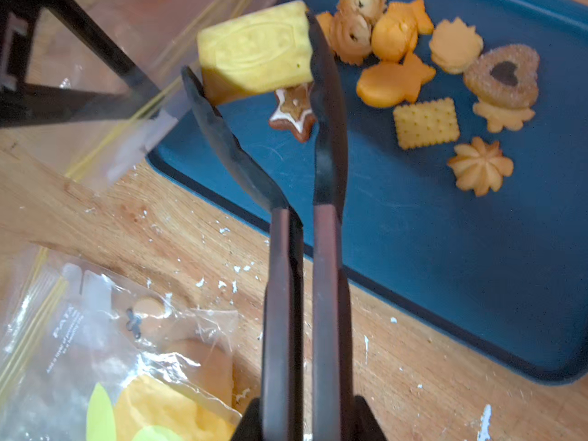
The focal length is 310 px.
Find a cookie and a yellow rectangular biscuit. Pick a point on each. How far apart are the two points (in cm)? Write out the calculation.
Cookie: at (501, 77), depth ≈ 22.6 cm
Yellow rectangular biscuit: at (255, 50), depth ≈ 12.4 cm
Offset in the image plane ≈ 16.9 cm
Depth offset = 22.6 − 12.4 = 10.2 cm
Distance = √(offset in the image plane² + depth offset²) = √(16.9² + 10.2²) = 19.7 cm
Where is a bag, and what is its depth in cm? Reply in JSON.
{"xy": [98, 427], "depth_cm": 20.0}
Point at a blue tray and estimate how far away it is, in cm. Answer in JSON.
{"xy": [510, 268], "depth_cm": 23.0}
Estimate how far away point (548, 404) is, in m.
0.218
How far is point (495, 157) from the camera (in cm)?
23.0
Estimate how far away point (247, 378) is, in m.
0.238
